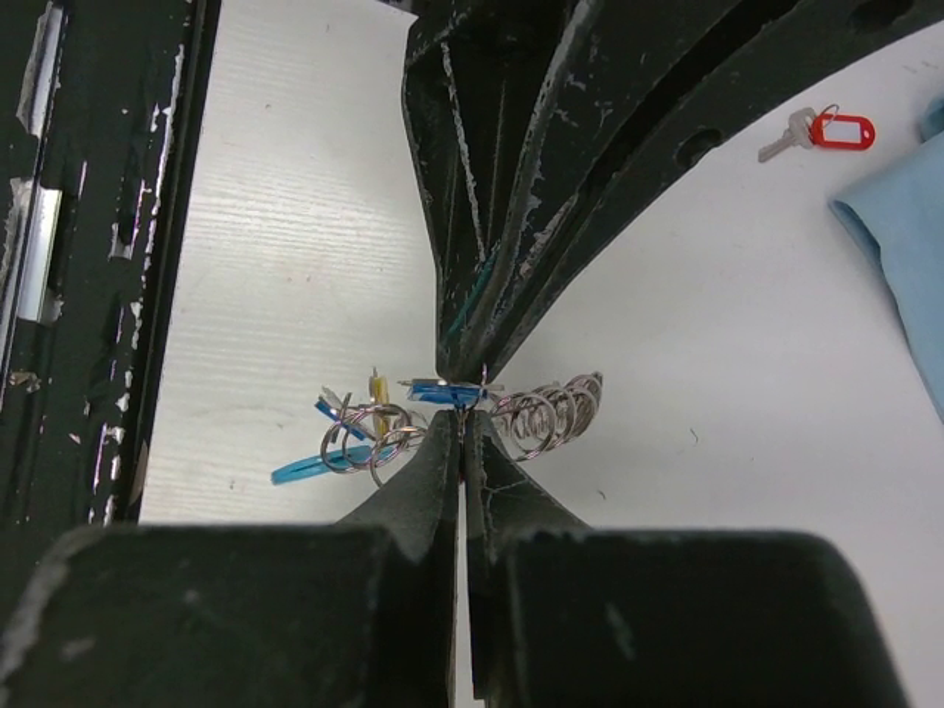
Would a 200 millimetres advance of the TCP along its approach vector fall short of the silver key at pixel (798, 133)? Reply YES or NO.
YES.

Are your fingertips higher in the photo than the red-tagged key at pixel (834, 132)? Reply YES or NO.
NO.

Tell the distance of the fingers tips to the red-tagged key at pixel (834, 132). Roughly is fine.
Estimated at 365 millimetres.

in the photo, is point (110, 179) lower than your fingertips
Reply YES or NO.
NO.

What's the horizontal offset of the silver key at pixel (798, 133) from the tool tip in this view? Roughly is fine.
For the silver key at pixel (798, 133): 215 millimetres right.

